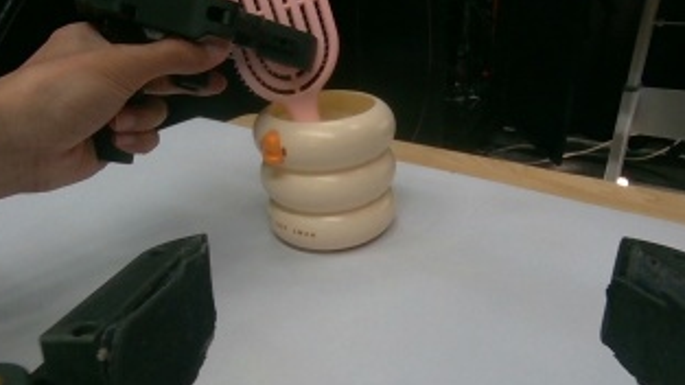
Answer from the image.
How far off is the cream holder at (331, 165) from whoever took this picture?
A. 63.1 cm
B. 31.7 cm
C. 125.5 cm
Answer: B
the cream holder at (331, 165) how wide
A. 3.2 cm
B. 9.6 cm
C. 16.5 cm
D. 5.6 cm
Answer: B
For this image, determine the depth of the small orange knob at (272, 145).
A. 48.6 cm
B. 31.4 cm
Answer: B
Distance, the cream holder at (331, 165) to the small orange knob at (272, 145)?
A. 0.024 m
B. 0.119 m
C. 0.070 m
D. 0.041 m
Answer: D
